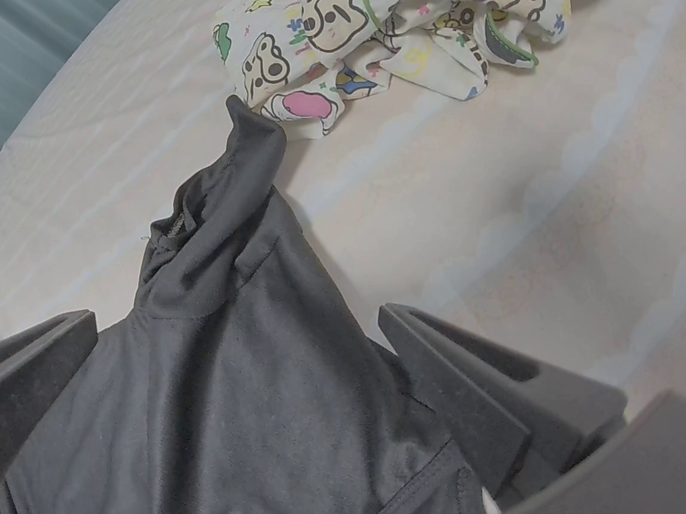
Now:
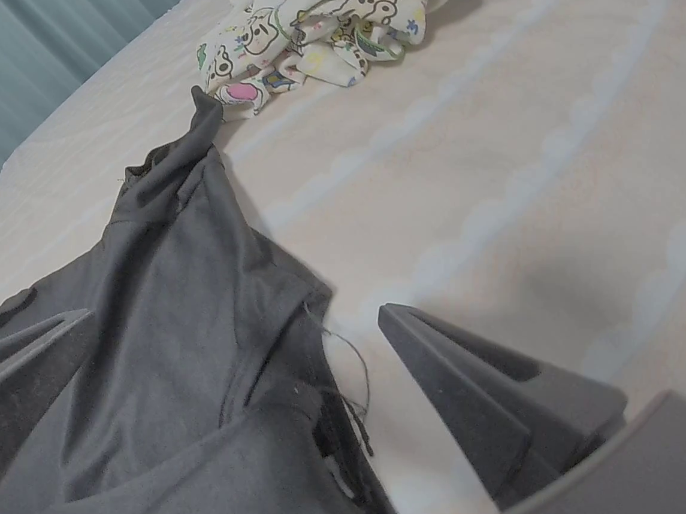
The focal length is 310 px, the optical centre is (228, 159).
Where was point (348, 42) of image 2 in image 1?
[462, 34]
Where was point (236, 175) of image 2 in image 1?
[321, 241]
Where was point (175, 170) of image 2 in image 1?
[230, 235]
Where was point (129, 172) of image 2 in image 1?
[156, 228]
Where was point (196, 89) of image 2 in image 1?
[233, 100]
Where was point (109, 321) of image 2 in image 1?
[179, 443]
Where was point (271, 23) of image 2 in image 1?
[355, 5]
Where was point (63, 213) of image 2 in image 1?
[71, 249]
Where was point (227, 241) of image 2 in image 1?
[343, 370]
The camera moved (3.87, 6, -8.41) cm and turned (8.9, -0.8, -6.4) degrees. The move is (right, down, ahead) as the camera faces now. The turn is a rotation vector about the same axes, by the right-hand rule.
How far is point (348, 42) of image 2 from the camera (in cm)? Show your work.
In image 1: (462, 34)
Lens distortion: too large to triangulate
Depth ≈ 22.1 cm
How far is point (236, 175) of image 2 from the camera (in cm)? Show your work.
In image 1: (321, 241)
Lens distortion: small
Corrected for the turn = (321, 241) rotated by (-8.9, 0.8, 6.4) degrees = (318, 307)
Parallax in y = 307 - 175 = 132 px
Pixels from centre = 307 - 159 = 148 px
Depth = (focal length × move down - pixels from centre × move ahead) / parallax = (310 × 6 - 148 × (-8.41)) / 132 = (1860 - (-1244.68)) / 132 = 3104.68 / 132 = 23.5 cm
